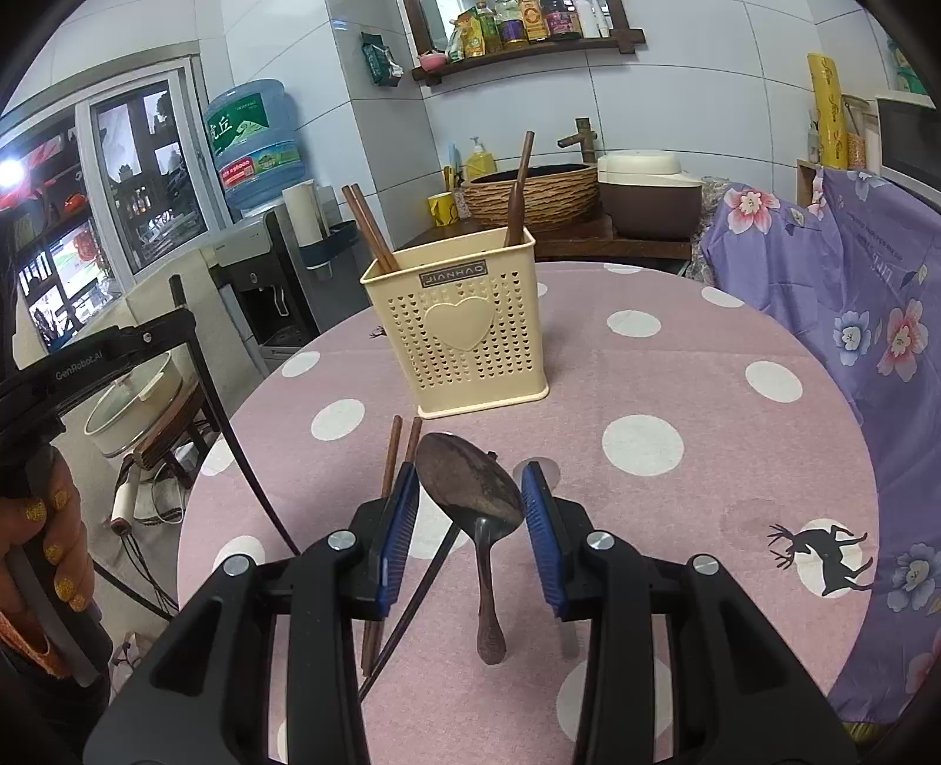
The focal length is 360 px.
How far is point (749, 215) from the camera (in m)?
0.521
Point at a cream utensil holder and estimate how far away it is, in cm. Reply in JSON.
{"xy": [459, 314], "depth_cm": 29.4}
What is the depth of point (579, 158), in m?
0.982
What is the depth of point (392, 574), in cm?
7.8
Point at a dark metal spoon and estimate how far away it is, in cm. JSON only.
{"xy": [475, 492], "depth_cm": 12.0}
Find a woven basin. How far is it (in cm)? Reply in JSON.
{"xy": [560, 195], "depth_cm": 74.0}
